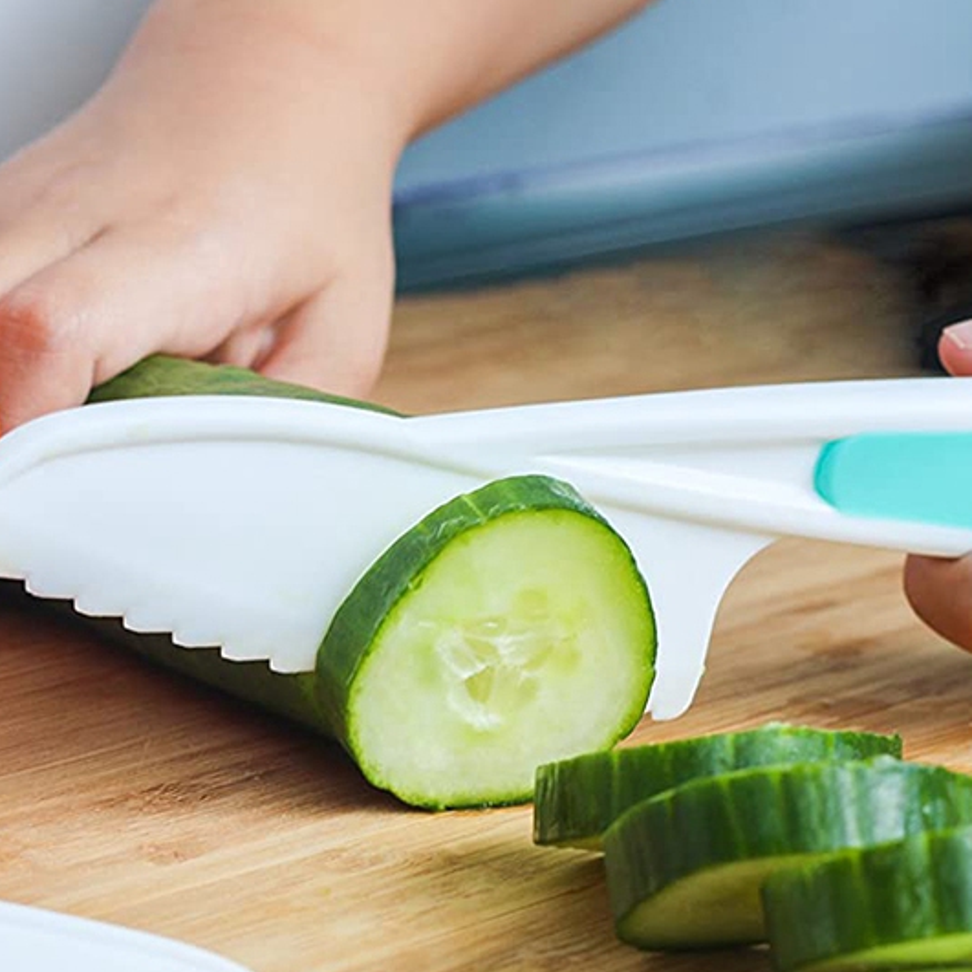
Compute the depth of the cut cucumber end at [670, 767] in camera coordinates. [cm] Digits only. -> 40
